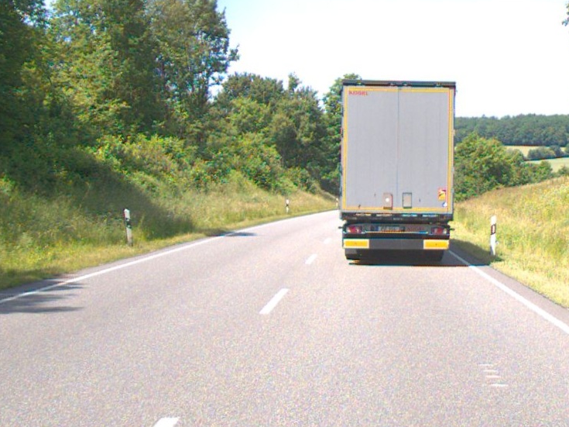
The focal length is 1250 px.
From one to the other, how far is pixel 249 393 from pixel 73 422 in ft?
5.71

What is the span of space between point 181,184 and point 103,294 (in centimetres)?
5437

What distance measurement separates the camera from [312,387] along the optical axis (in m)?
10.2

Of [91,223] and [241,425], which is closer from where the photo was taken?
[241,425]

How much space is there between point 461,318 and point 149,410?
753cm

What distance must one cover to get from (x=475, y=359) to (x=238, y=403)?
327 centimetres

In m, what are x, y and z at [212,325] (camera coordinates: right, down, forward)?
(-0.85, 1.27, 15.03)

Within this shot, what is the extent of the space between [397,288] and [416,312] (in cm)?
433

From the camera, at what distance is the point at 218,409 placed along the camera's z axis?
9122 millimetres

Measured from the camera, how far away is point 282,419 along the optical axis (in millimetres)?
8820

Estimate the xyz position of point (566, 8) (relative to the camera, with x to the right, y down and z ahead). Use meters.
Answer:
(9.41, -6.54, 41.13)

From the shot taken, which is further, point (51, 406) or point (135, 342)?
point (135, 342)

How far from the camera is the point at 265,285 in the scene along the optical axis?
70.8ft

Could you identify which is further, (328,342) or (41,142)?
(41,142)

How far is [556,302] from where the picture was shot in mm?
18451

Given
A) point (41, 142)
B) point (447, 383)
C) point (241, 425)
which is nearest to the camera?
point (241, 425)

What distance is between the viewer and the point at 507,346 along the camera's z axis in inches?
511

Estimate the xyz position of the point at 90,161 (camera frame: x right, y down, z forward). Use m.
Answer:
(-8.85, -2.29, 58.37)

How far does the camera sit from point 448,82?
2680 cm

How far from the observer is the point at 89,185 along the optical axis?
174 feet

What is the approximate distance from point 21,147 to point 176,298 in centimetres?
4116

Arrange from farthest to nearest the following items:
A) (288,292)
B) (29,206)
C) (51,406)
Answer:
(29,206) → (288,292) → (51,406)

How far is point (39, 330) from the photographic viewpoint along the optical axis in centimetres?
1449
